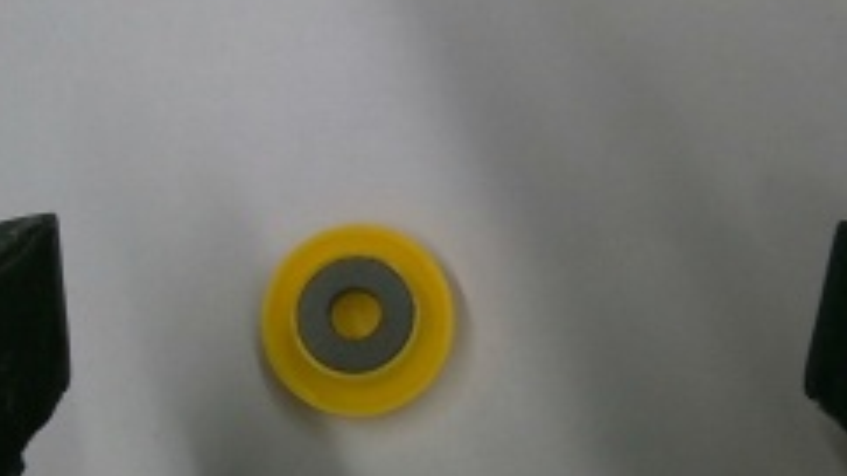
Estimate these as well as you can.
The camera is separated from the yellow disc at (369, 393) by 11.5 centimeters.
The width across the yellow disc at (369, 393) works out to 3.0 centimeters.
